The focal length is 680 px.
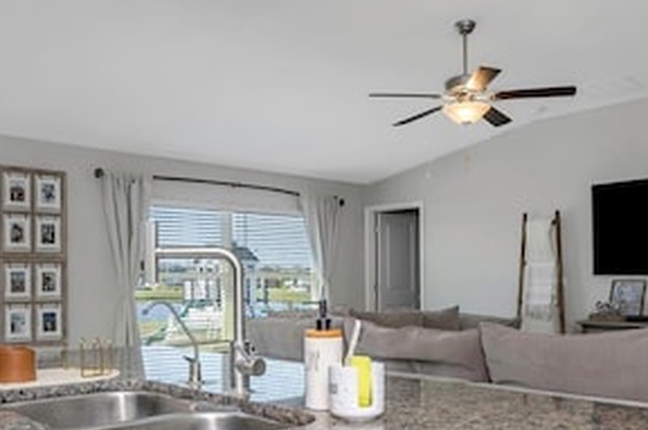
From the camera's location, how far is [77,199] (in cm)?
607

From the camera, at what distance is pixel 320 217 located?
7.99 m

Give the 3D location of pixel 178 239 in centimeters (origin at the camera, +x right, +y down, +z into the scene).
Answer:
(-144, 27, 679)

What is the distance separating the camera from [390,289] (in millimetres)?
8583

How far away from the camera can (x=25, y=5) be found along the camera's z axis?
157 inches

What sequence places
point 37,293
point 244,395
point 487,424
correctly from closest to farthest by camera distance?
point 487,424 → point 244,395 → point 37,293

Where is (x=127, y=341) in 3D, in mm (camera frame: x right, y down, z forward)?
(-1796, 1165, 6122)

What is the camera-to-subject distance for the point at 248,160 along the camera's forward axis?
713cm

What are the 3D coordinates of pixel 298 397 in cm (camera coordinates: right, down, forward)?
(-6, 41, 148)

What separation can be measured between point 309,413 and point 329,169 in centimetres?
653

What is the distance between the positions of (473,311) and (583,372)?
4394mm

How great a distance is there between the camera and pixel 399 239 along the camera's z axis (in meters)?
8.78

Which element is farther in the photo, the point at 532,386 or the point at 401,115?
the point at 401,115

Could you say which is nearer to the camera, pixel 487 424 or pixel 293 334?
pixel 487 424

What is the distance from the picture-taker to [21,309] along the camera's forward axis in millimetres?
5621

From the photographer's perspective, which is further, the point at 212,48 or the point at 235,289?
the point at 212,48

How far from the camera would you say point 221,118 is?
19.4 ft

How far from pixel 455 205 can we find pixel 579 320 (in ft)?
6.24

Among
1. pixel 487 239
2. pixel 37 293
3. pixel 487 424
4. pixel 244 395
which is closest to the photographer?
pixel 487 424

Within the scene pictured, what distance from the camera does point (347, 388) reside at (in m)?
1.24

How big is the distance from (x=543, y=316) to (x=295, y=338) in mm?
3318

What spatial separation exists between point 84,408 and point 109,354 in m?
0.65

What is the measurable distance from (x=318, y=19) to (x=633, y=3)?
190cm
